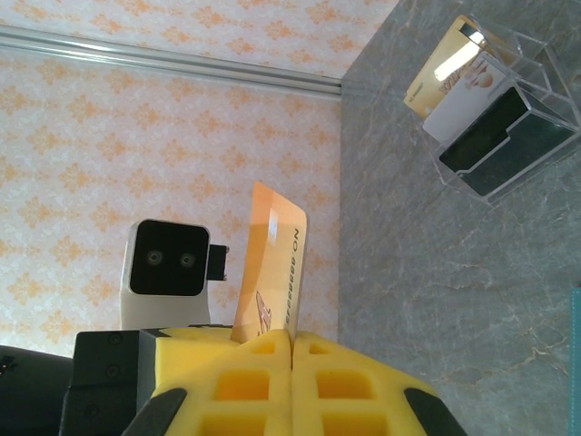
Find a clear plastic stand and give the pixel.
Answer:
(495, 109)

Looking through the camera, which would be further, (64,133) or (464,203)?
(64,133)

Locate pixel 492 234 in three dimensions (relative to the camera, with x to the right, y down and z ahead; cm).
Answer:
(18.4, 1.8, 32.7)

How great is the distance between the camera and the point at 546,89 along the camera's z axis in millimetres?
257

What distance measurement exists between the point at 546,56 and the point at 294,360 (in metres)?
0.328

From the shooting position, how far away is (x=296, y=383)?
0.065 metres

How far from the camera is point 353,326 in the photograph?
621mm

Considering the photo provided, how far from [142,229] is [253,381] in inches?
5.83

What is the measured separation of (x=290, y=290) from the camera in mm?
97

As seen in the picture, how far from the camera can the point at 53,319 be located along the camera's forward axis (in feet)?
2.143

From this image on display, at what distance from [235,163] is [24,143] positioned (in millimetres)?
405

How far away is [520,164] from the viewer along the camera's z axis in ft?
0.935

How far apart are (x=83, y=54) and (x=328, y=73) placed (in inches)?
19.88

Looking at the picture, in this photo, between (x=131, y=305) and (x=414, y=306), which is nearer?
(x=131, y=305)

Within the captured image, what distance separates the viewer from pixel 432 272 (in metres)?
0.412

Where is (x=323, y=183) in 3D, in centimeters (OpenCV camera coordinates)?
(6.6, -7.0, 80.2)

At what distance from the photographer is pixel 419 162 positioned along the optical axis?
1.486 ft

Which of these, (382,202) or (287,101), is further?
(287,101)
